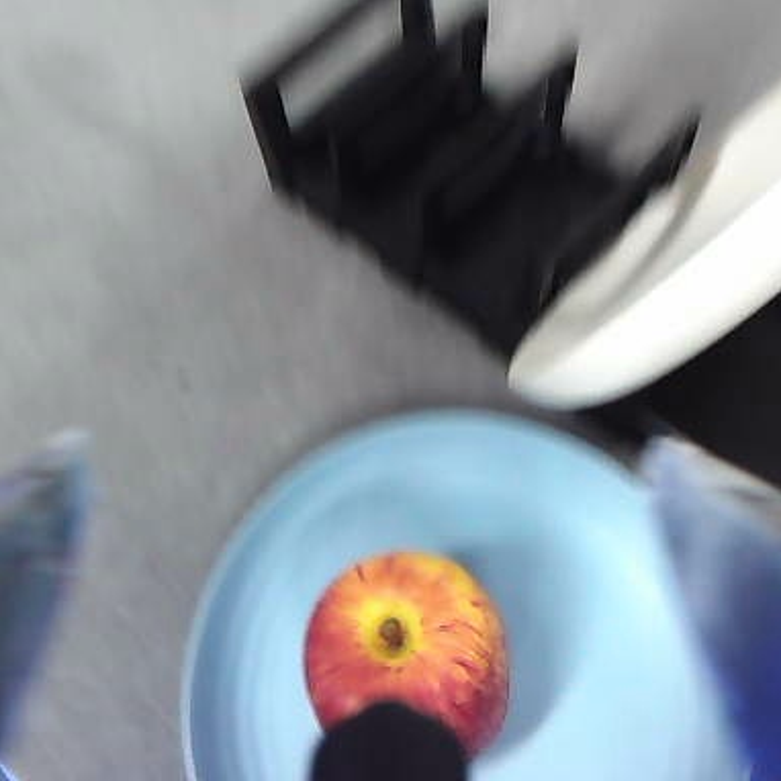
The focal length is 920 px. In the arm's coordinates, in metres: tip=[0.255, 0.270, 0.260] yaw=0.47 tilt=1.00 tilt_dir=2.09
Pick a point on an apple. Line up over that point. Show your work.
Apple: pixel (405, 628)
Spot straight below the gripper: (416, 764)
Error right in the picture ≈ -0.001 m
Error up in the picture ≈ 0.029 m
Picture right, in the arm's axes = (cos(yaw), sin(yaw)) = (cos(0.47), sin(0.47)) = (0.892, 0.453)
Picture up, in the arm's axes = (-sin(yaw), cos(yaw)) = (-0.453, 0.892)
Move = error right * picture right + error up * picture up = -0.001 * (0.892, 0.453) + 0.029 * (-0.453, 0.892) = (-0.014, 0.025) m
Target = tip + move = (0.255, 0.270) + (-0.014, 0.025) = (0.241, 0.295) m
Length of the move = sqrt((-0.014)^2 + 0.025^2) = 0.029 m
Lined up already (within 0.02 m)? 0.029 >= 0.02, so no
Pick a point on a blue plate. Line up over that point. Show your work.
Blue plate: pixel (506, 495)
Spot straight below the gripper: (416, 764)
Error right in the picture ≈ 0.040 m
Error up in the picture ≈ 0.098 m
Picture right, in the arm's axes = (cos(yaw), sin(yaw)) = (cos(0.47), sin(0.47)) = (0.892, 0.453)
Picture up, in the arm's axes = (-sin(yaw), cos(yaw)) = (-0.453, 0.892)
Move = error right * picture right + error up * picture up = 0.040 * (0.892, 0.453) + 0.098 * (-0.453, 0.892) = (-0.009, 0.106) m
Target = tip + move = (0.255, 0.270) + (-0.009, 0.106) = (0.246, 0.376) m
Length of the move = sqrt((-0.009)^2 + 0.106^2) = 0.106 m
Lined up already (within 0.02 m)? 0.106 >= 0.02, so no
